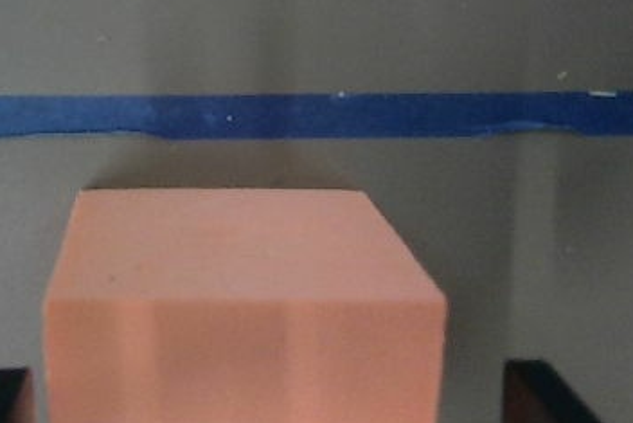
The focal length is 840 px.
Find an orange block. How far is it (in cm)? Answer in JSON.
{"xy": [243, 337], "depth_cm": 12.7}
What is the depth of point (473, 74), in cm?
18.2
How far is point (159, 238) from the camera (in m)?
0.152
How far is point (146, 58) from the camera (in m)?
0.179
